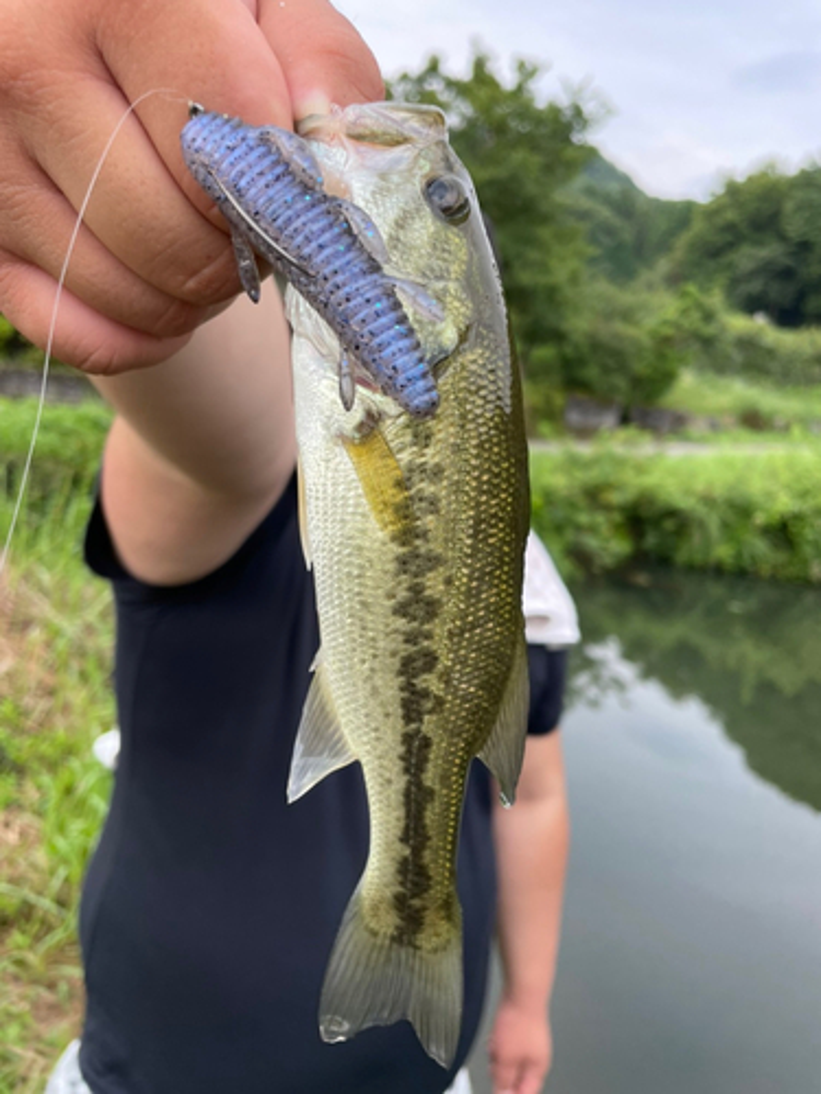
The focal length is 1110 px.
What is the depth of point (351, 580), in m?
0.287
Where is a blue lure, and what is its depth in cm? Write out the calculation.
Position in the image: (314, 252)
Endpoints: (195, 106), (436, 405)
Apparent size = √((436 − 195)² + (405 − 106)²) = 384 px
Actual size ≈ 7.9 cm
Depth = focal length × actual size ÷ apparent size = 1110 × 7.9 ÷ 384 = 22.8 cm
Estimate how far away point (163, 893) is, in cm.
40.5
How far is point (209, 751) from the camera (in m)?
0.414
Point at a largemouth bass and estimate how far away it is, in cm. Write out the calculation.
Position in the image: (406, 563)
Endpoints: (406, 110), (432, 1055)
Apparent size = √((432 − 406)² + (1055 − 110)²) = 945 px
Actual size ≈ 24.8 cm
Depth = focal length × actual size ÷ apparent size = 1110 × 24.8 ÷ 945 = 29.1 cm
